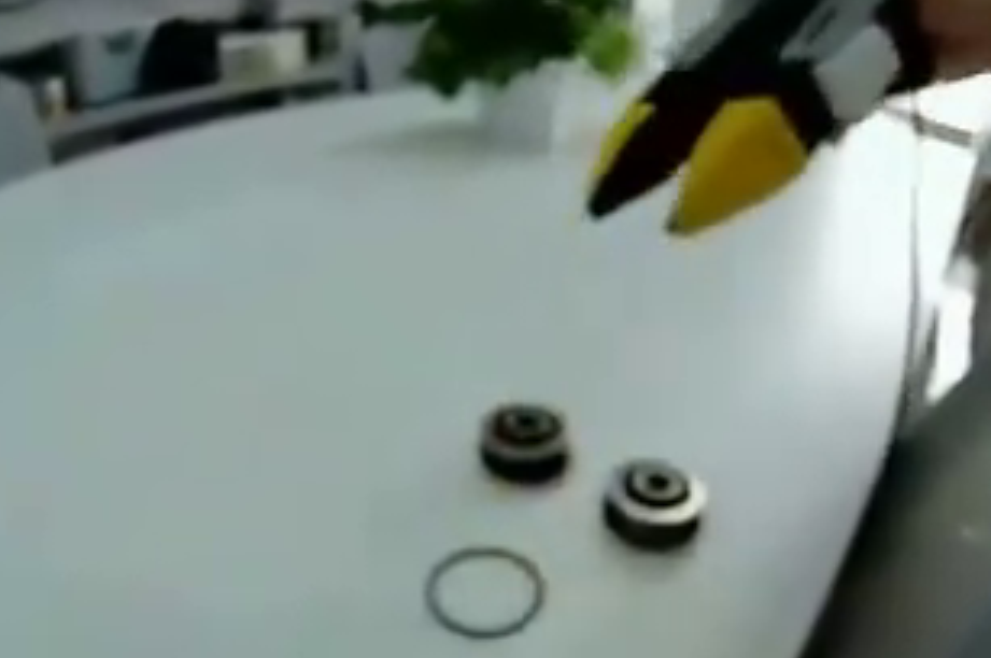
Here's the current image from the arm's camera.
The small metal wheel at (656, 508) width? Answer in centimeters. 4.2 cm
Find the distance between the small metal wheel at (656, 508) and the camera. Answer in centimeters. 27.4 cm
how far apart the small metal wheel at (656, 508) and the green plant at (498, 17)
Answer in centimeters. 76.0 cm
